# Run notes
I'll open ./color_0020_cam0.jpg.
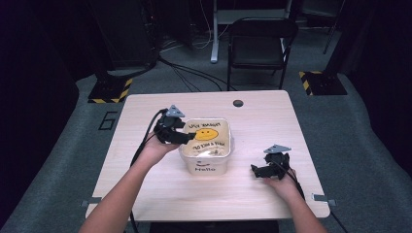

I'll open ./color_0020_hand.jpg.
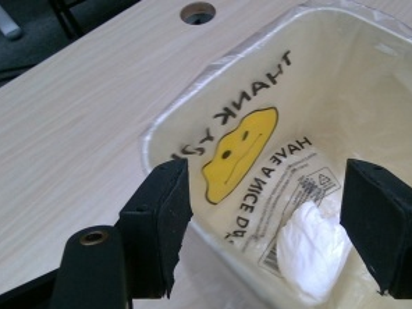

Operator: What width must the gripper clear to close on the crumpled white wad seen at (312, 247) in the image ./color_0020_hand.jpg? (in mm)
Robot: 57 mm.
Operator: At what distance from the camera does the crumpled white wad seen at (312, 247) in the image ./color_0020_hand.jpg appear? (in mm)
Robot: 256 mm.
